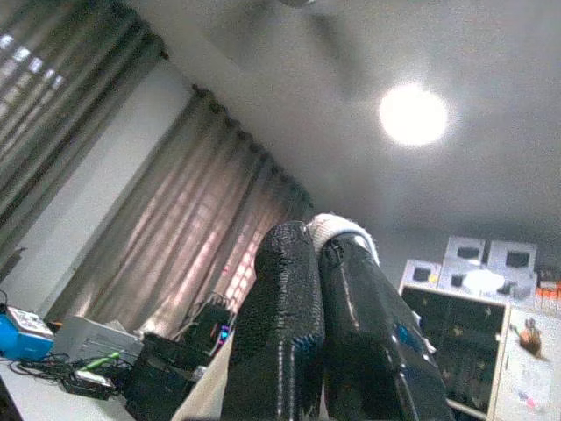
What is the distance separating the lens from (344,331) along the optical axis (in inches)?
2.41

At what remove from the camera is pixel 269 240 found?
8.3cm

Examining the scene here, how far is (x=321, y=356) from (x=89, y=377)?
4.072 feet

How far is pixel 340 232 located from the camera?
0.086 m

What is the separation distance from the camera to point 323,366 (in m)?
0.063

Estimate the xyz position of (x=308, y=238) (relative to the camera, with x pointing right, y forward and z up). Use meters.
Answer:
(0.006, 0.085, -0.005)

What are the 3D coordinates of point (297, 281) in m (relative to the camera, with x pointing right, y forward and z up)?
(0.003, 0.068, -0.013)

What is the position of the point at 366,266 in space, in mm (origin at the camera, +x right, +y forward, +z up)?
(18, 75, -11)

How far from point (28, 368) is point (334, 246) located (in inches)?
49.46

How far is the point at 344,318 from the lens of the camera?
6.3 centimetres

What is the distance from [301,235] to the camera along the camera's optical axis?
0.083 m

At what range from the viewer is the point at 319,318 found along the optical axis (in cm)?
6.4

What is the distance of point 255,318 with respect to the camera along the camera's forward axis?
2.52 inches

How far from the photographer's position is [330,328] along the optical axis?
2.51 inches

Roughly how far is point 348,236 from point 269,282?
2.5 centimetres
